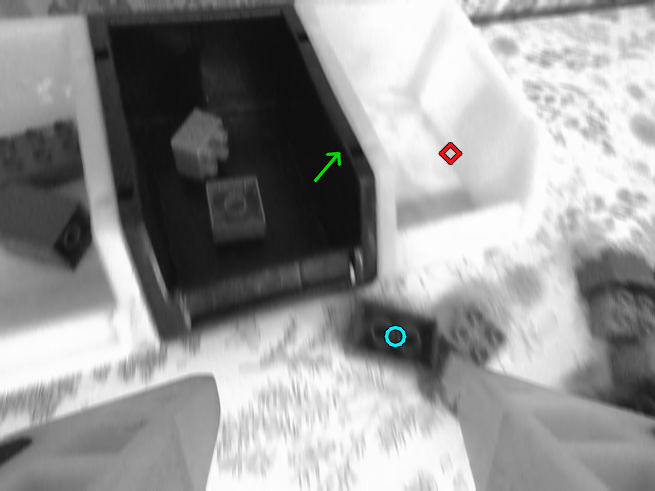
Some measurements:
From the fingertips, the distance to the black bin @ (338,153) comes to 5.8 inches.
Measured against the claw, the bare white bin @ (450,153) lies right.
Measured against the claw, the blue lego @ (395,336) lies right.
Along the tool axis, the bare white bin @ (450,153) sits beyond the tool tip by 9.8 inches.
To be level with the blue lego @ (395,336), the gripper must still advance 4.5 inches.
